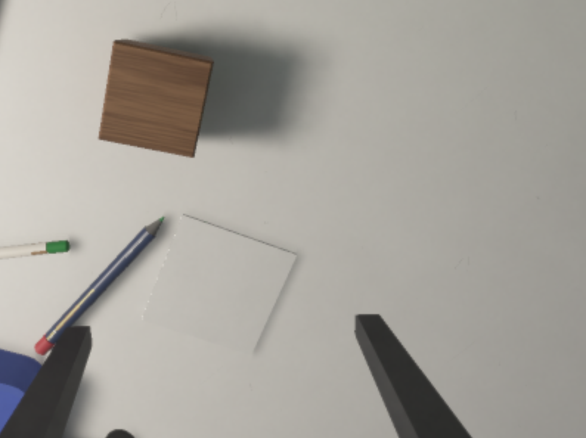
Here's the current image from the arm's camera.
* **end effector to the pen located at (x=98, y=286) axial (cm):** 19.2
* **fingertips to the block located at (x=155, y=98) (cm):** 16.3
* **vertical gripper jog to the surface at (x=232, y=360) in wrist frame (cm):** 15.7 down
* **end effector approach offset of the surface at (x=383, y=415) (cm):** 20.3
* **the surface at (x=232, y=360) range from camera (cm):** 39.7
* **the pen located at (x=98, y=286) side relative to gripper (left/right):** left
* **the surface at (x=232, y=360) left-right offset from the gripper axis (cm):** 1.2 to the right
